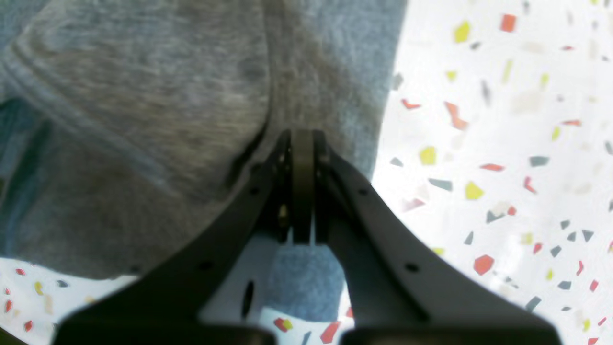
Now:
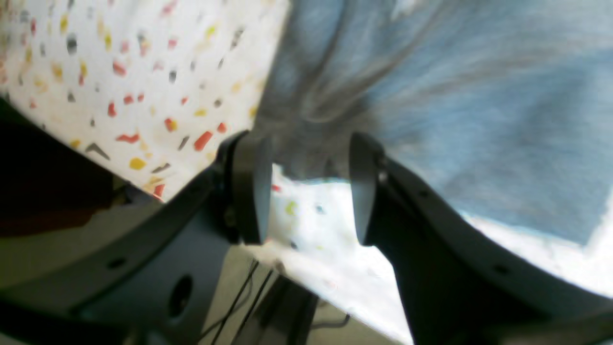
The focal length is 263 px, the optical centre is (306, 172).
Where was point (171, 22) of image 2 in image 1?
out of view
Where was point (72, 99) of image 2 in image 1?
out of view
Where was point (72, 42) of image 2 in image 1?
out of view
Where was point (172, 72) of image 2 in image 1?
out of view
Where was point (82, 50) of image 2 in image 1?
out of view
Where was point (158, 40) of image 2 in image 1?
out of view
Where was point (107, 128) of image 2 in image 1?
out of view
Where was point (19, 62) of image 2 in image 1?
out of view
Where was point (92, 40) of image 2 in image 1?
out of view
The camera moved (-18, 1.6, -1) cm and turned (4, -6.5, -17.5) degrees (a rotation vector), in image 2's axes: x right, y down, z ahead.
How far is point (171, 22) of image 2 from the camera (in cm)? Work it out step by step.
Match in image 1: out of view, so can't triangulate
Depth by eye ≈ 21.6 cm
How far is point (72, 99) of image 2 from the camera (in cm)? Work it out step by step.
Match in image 1: out of view, so can't triangulate
Depth by eye ≈ 24.0 cm
